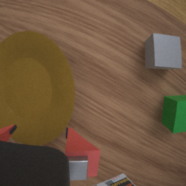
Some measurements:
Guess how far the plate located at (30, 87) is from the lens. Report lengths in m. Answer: approximately 0.176 metres
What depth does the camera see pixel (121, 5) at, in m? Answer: approximately 0.146 metres
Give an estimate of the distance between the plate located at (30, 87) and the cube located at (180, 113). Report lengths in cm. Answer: approximately 21.0 centimetres
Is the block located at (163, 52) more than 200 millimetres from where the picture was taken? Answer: no
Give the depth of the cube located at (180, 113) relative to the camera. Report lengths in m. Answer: approximately 0.120 metres
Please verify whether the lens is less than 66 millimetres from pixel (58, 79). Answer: no
